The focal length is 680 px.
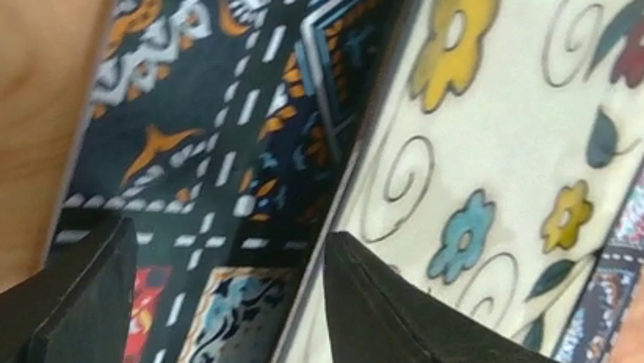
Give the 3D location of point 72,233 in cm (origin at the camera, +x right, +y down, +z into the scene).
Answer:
(-5.3, 1.1, 13.7)

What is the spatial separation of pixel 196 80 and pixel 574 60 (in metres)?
0.16

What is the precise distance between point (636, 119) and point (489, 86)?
12.8 centimetres

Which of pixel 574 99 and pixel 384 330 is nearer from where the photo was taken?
pixel 384 330

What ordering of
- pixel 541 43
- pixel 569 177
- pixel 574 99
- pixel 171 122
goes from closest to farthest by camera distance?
pixel 171 122 < pixel 541 43 < pixel 574 99 < pixel 569 177

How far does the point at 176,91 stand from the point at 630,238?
14.00 inches

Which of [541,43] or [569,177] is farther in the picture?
[569,177]

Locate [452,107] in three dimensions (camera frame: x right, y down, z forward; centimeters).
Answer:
(3.8, -2.2, 20.7)

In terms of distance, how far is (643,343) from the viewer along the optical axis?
0.57 meters

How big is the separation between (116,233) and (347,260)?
4.6 cm

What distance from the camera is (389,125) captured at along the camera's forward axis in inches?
6.98

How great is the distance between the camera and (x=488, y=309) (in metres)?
0.29

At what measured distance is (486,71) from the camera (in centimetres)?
21.5

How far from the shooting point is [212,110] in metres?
0.15

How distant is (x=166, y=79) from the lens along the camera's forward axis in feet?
0.46

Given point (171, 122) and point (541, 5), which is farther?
point (541, 5)

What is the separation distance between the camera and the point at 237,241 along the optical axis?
17.6cm

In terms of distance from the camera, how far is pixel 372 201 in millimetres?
192

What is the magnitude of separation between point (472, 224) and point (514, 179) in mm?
26

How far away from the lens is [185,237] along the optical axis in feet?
0.53

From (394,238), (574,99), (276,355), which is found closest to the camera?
(276,355)

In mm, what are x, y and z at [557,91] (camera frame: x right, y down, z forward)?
(83, -33, 256)

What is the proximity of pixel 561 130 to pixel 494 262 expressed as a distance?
0.186ft
